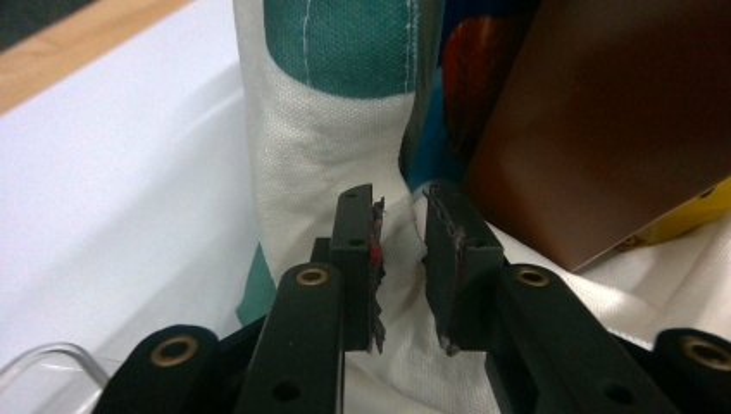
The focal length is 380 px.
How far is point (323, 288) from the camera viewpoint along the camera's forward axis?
0.228 feet

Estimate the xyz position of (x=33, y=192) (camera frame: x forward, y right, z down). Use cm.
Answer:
(19.0, -17.0, -0.8)

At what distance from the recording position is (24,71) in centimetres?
25.3

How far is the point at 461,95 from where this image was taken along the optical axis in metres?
0.129

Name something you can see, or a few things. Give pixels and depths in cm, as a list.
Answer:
- white cloth (302, 156): 9.5 cm
- brown box (604, 130): 9.5 cm

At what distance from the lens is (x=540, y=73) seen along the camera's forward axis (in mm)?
99

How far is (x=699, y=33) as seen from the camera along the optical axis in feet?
0.230

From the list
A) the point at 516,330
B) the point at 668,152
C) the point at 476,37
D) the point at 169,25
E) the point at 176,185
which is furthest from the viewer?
the point at 169,25

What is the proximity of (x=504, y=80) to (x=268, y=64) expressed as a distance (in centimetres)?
7.6

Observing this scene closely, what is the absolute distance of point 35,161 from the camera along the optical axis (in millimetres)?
198

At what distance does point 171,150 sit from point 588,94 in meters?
0.195

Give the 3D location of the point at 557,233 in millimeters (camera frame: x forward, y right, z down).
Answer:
(117, 60, 8)

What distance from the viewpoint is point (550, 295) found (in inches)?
2.73

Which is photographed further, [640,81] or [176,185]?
[176,185]

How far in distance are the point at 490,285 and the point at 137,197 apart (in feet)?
0.595

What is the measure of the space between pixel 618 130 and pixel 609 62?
0.017m

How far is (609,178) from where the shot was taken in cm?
10.1

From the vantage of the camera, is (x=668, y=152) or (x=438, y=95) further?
(x=438, y=95)
